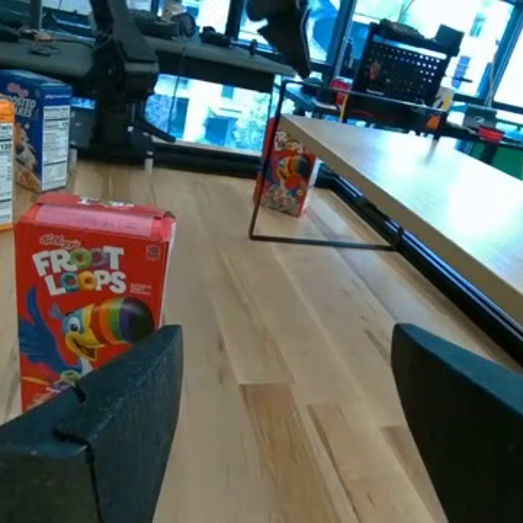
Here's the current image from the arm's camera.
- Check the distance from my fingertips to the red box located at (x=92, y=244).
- 5.8 in.
